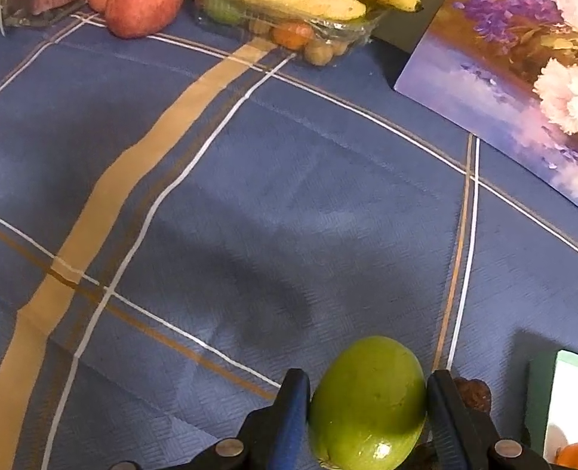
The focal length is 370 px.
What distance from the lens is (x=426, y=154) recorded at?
290 mm

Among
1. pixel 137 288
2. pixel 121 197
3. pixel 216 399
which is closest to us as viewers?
pixel 216 399

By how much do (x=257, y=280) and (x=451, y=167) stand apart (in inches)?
7.74

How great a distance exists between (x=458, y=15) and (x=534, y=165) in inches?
6.95

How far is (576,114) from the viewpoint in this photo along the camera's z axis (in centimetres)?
26.6

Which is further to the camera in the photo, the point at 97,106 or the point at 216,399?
the point at 97,106

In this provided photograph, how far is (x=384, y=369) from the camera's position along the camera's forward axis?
108mm

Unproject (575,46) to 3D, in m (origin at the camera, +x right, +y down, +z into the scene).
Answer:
(0.246, -0.188, 0.228)

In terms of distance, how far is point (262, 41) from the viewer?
33.2 cm

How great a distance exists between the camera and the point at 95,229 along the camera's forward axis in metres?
0.201

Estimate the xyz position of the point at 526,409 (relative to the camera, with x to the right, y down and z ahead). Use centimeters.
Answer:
(16.1, 11.9, 19.2)

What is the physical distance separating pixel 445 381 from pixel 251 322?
0.116 metres

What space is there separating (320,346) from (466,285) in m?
0.117

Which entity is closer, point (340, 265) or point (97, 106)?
point (340, 265)

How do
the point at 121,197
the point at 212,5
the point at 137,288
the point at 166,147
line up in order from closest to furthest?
the point at 137,288, the point at 121,197, the point at 166,147, the point at 212,5

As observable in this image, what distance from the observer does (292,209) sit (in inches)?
9.20

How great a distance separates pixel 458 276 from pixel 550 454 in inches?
6.03

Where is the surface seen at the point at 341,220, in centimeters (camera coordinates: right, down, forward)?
(3.4, -1.0, 23.7)

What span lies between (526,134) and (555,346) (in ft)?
0.700

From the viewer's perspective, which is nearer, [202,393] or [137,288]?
[202,393]

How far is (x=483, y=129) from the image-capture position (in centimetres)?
32.2

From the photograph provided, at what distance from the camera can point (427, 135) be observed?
12.00 inches

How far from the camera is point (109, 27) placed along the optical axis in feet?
0.942
